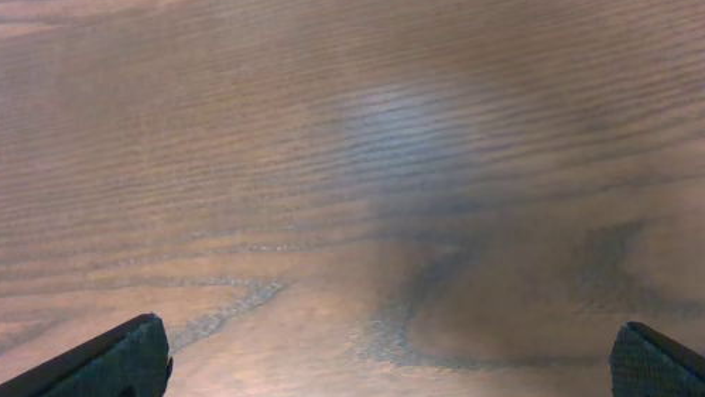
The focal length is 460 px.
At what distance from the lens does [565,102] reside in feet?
0.703

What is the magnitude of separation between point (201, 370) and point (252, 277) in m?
0.045

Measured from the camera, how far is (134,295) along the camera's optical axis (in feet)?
0.739

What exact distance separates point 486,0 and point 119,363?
9.34 inches

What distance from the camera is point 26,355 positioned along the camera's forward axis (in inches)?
8.90

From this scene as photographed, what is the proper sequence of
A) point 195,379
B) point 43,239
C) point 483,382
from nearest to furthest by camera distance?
point 483,382
point 195,379
point 43,239

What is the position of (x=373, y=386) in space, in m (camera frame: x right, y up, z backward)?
(0.009, -0.078, -0.192)

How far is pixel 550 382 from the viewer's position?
179 millimetres

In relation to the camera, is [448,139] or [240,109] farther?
[240,109]

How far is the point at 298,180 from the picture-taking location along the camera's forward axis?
228 mm

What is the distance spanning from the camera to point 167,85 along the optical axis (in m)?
0.261

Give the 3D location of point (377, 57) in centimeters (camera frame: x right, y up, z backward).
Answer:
(1.4, 7.5, -24.2)

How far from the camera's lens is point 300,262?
21.5 cm

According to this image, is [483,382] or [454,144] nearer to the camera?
[483,382]

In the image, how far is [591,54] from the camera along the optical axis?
0.721 ft

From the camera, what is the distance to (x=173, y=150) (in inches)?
9.73

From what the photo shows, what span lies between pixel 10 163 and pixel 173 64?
10.3 centimetres

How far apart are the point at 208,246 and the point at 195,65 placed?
0.106 meters

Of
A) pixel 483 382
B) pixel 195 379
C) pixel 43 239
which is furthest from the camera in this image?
pixel 43 239

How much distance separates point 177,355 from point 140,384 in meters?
0.134

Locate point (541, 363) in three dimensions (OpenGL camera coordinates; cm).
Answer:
(7.7, -6.7, -18.2)

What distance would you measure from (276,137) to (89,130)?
10.8 centimetres

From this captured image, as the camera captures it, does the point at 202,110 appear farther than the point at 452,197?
Yes
